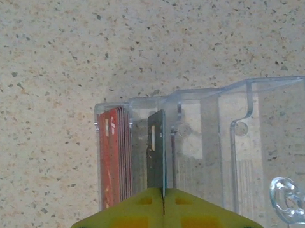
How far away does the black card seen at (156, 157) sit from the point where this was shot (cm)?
9.9
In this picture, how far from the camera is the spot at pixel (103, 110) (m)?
0.190
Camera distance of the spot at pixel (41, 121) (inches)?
7.5
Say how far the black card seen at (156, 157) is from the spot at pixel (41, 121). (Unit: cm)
12.6
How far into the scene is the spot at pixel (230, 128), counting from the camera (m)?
0.190
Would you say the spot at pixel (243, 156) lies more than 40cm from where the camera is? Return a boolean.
false
